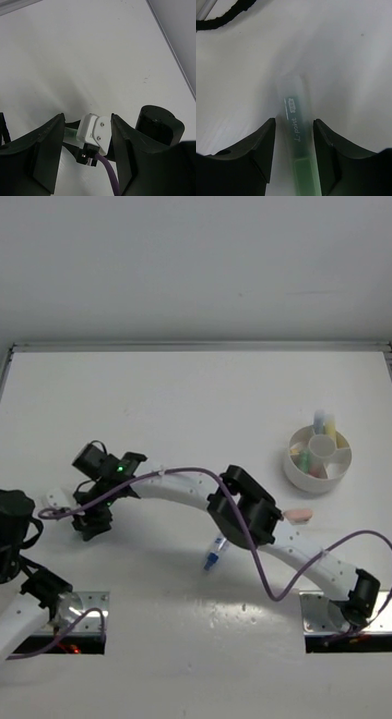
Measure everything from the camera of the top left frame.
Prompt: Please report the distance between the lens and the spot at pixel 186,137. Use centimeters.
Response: 65.0 cm

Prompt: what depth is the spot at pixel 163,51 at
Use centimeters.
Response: 64.0 cm

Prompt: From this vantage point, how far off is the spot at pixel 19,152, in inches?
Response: 2.5 in

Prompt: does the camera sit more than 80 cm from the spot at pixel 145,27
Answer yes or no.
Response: no

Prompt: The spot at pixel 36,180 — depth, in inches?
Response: 3.1 in

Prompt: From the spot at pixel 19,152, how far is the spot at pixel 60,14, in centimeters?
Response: 42.6 cm

